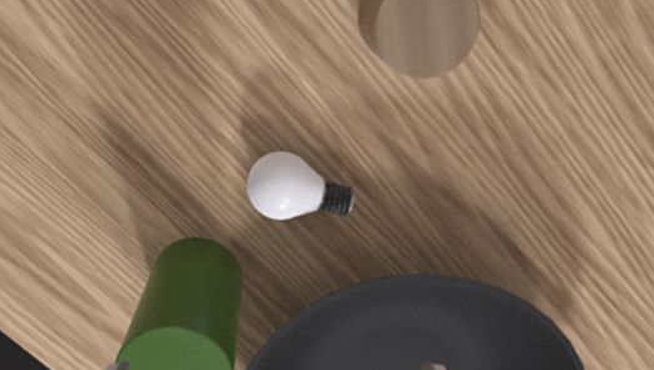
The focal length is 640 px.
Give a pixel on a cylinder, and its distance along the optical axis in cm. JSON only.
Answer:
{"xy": [185, 334], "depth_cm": 21.8}

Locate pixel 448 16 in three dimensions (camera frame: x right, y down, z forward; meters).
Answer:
(0.042, -0.058, 0.225)

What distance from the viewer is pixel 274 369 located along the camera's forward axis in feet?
0.97

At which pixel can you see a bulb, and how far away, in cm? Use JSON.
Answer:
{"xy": [294, 188], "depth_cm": 25.9}

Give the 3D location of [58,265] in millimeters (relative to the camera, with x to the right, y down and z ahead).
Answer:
(-126, 38, 291)

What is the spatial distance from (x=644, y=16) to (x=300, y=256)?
0.587ft

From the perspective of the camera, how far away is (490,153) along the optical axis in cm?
29.0

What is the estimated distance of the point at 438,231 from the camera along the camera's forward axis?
301 millimetres

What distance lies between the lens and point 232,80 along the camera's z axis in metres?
0.27

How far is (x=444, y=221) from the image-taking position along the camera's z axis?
0.982 feet

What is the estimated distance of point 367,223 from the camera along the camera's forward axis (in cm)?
29.6

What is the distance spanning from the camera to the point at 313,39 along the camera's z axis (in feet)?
0.88

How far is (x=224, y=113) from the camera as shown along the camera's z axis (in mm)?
275
